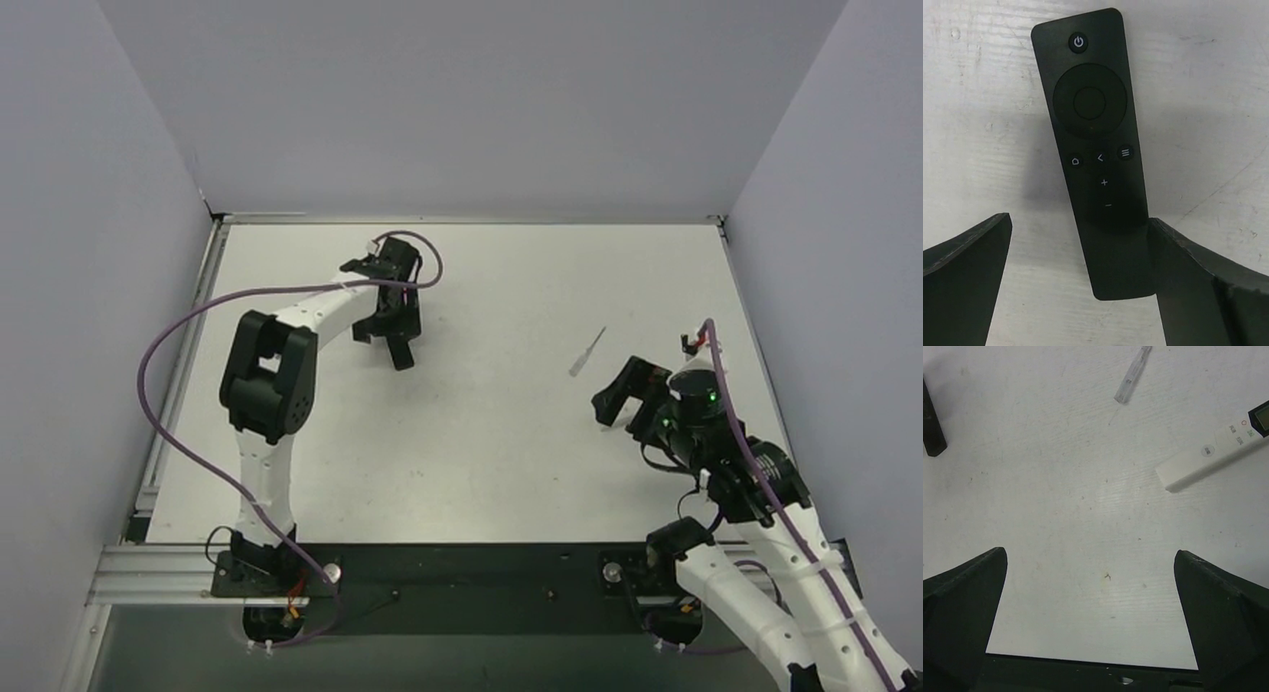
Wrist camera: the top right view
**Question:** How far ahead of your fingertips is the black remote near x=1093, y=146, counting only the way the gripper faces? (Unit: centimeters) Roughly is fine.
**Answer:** 2 centimeters.

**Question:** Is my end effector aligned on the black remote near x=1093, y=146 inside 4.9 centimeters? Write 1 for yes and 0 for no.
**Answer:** 1

